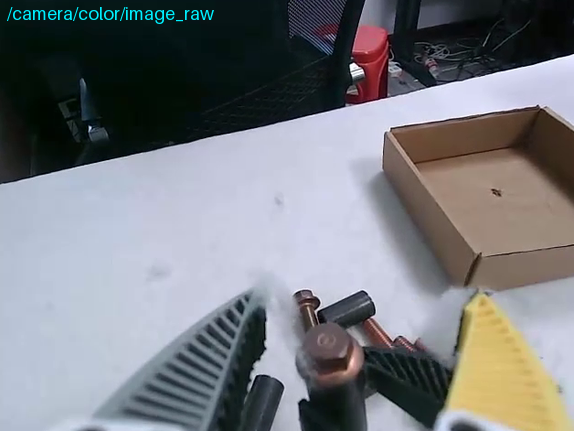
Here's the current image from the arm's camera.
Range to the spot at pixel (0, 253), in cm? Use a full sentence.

The distance between the lens and the spot at pixel (0, 253) is 35.0 cm.

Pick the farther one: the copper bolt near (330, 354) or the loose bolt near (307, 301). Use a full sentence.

Of the pair the copper bolt near (330, 354) and the loose bolt near (307, 301), the one farther out is the loose bolt.

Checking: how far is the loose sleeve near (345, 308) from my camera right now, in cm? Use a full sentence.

The loose sleeve near (345, 308) appears at a camera distance of 26.4 cm.

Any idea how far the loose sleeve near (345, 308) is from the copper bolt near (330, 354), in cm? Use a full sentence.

The straight-line distance between the loose sleeve near (345, 308) and the copper bolt near (330, 354) is 14.5 cm.

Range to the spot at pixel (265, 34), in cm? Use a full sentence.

The camera sees the spot at pixel (265, 34) at a depth of 69.8 cm.

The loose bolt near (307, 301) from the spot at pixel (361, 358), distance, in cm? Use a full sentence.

Between the loose bolt near (307, 301) and the spot at pixel (361, 358), the distance is 15.2 cm.

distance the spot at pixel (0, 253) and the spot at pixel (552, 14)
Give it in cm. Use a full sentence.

The actual distance between the spot at pixel (0, 253) and the spot at pixel (552, 14) is close to 234.3 cm.

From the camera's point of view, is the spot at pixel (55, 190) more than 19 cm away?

yes

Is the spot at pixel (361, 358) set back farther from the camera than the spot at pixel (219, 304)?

no

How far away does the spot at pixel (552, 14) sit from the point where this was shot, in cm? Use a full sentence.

The distance between the lens and the spot at pixel (552, 14) is 189.8 cm.

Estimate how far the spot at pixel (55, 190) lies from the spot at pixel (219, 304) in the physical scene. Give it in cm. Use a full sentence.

The spot at pixel (55, 190) lies at a distance from the spot at pixel (219, 304) of about 22.9 cm.

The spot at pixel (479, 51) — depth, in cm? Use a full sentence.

The spot at pixel (479, 51) lies at roughly 214.3 cm from the camera.

